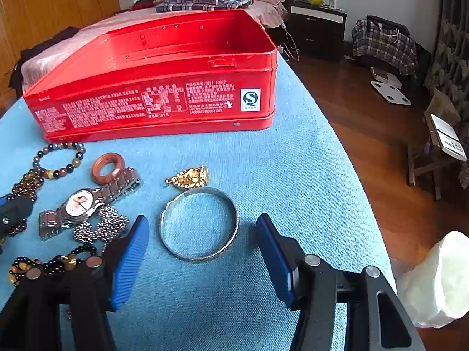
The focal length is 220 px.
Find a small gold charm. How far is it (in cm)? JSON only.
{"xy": [190, 177], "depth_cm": 14.7}
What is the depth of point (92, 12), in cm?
252.5
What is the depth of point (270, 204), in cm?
13.1
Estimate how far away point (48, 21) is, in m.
2.02
